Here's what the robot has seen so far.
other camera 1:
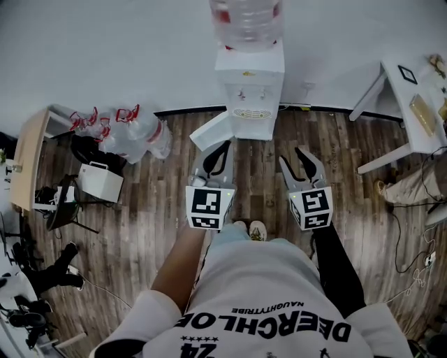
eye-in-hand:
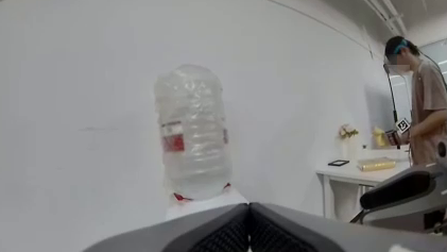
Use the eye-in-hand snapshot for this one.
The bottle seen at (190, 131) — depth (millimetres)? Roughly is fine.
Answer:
About 514 mm
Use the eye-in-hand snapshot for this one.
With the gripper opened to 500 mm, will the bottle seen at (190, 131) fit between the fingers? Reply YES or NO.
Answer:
YES
